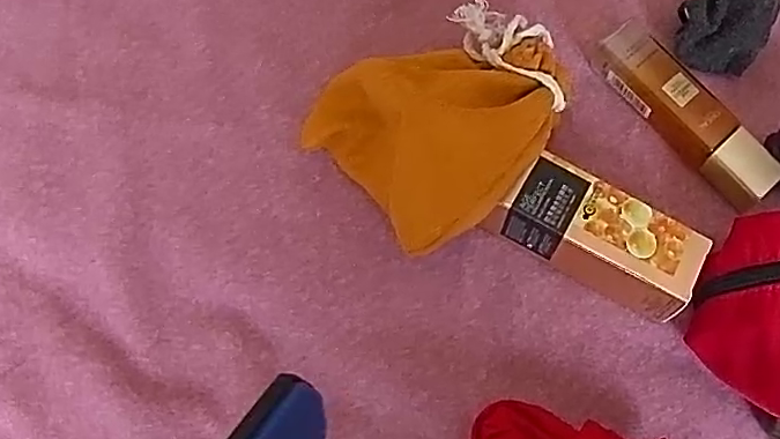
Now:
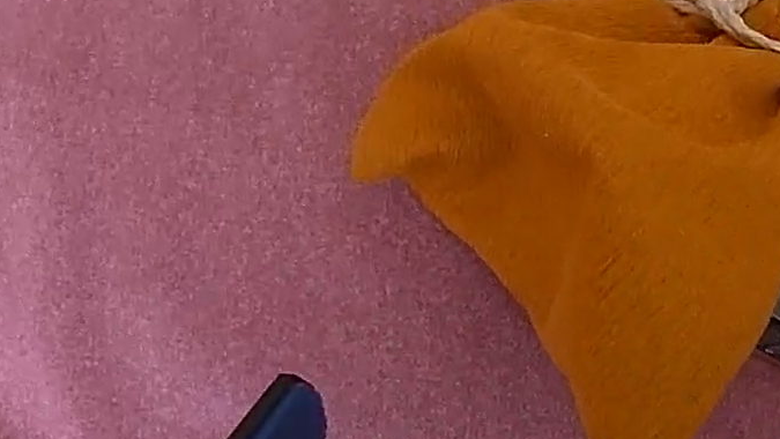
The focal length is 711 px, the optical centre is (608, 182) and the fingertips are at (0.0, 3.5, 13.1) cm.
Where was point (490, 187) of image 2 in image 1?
[370, 151]
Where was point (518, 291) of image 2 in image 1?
[388, 213]
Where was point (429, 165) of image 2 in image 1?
[337, 139]
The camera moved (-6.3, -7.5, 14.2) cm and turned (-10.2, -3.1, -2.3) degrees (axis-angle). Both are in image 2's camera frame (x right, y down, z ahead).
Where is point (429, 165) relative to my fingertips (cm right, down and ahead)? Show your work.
Same point in image 1: (337, 139)
Lens distortion: small
Corrected for the turn = (337, 139) rotated by (10.2, 3.1, 2.3) degrees = (378, 1)
Disparity in y = 1 - 165 = -164 px
Pixels from centre = 1 - 182 = -181 px
Depth = (focal length * move down - pixels from centre * move ahead) / disparity = (711 * (-7.5) - (-181) * 14.2) / (-164) = (-5332.5 - (-2570.2)) / (-164) = -2762.3 / (-164) = 16.8 cm
Right of the camera = (x - centre x) * depth / focal length = (429 - 608) * 16.8 / 711 = -4.2 cm
Down from the camera = (y - centre y) * depth / focal length = (165 - 182) * 16.8 / 711 = -0.4 cm
From the fingertips = (right, down, depth) - fingertips = (-4.2, -0.4, 16.8) - (0.0, 3.5, 13.1) = (-4.2, -3.9, 3.7) cm
Would the fingertips close on that exact spot? no
